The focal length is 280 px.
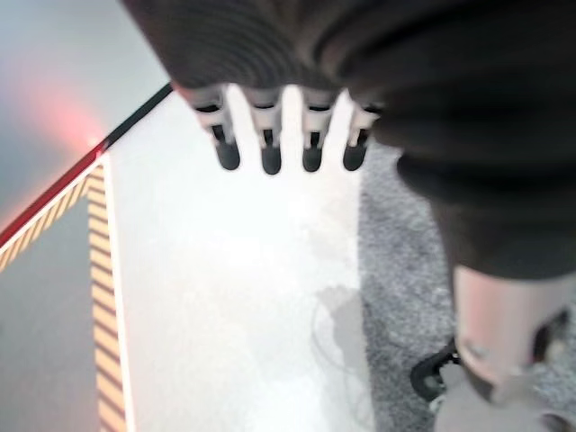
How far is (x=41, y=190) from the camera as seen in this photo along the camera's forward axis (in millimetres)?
970

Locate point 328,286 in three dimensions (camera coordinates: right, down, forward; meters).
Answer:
(0.071, 0.112, 0.570)

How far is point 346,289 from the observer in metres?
0.555

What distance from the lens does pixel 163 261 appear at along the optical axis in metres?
0.747

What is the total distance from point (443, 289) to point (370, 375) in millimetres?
200

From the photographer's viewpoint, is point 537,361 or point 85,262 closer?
point 537,361

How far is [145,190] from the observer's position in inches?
33.28

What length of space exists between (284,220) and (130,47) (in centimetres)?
72.8

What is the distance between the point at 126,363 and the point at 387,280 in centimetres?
65.7

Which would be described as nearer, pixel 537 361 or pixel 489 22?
pixel 489 22

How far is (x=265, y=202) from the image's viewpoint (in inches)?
26.92

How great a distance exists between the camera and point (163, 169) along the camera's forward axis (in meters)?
0.844

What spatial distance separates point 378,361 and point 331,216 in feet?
0.966

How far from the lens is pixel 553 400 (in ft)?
1.320

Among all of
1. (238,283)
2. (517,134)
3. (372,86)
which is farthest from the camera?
(238,283)

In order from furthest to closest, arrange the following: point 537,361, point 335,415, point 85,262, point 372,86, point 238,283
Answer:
point 85,262 → point 238,283 → point 335,415 → point 537,361 → point 372,86

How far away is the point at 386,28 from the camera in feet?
0.155

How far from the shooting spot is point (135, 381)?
26.60 inches

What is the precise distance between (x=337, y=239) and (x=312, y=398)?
30.7cm

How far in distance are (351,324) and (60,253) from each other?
0.916 metres

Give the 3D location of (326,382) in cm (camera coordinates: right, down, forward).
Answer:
(5.9, 28.2, 52.3)

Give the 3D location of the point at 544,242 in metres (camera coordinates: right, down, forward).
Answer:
(0.066, 0.003, 0.074)

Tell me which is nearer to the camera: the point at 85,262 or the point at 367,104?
the point at 367,104
